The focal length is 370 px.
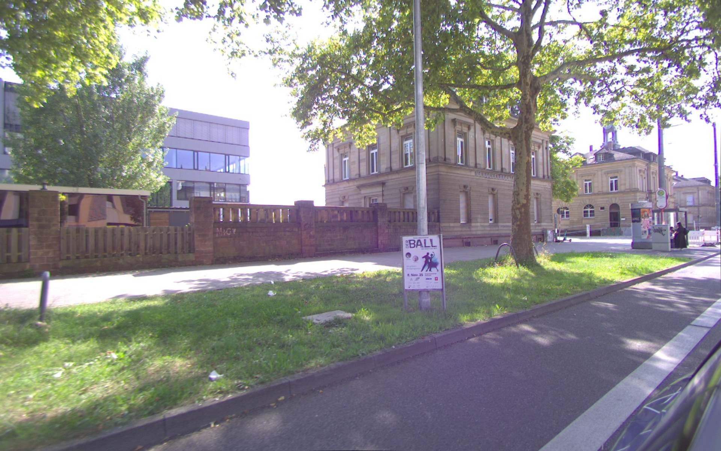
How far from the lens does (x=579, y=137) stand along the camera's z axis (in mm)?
42779

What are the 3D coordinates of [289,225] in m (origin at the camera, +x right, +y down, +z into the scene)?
(-2.99, 0.19, 16.77)

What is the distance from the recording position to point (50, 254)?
11.5 metres

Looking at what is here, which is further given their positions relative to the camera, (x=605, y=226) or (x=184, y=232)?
(x=605, y=226)

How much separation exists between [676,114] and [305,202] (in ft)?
54.6

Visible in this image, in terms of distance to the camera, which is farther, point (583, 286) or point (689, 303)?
point (583, 286)

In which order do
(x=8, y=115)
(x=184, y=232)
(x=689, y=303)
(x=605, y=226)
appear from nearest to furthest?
(x=689, y=303) < (x=184, y=232) < (x=8, y=115) < (x=605, y=226)

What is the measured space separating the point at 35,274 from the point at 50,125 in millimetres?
12170

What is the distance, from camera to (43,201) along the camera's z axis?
11427mm

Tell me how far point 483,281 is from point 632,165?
183ft

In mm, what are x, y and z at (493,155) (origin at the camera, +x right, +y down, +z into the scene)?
(10365, -4758, 27913)

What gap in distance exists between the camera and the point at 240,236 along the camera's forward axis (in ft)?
50.4

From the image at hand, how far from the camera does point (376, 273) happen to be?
1116cm

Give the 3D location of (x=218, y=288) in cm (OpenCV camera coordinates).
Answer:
(-325, 153, 884)

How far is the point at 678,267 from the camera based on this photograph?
12.6m

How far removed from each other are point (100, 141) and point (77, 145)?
7.64ft

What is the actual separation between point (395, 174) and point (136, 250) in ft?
57.8

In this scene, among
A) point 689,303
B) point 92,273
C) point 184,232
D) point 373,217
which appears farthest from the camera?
point 373,217

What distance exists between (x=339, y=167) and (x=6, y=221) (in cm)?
2276

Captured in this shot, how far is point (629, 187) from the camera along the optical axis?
51541 millimetres

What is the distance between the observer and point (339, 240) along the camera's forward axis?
60.7 feet

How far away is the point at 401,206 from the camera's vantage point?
70.7 ft

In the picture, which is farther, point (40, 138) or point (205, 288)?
point (40, 138)
